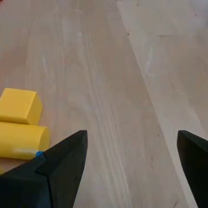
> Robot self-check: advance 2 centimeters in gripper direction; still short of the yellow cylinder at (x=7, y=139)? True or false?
True.
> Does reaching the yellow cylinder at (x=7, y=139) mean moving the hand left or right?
Left.
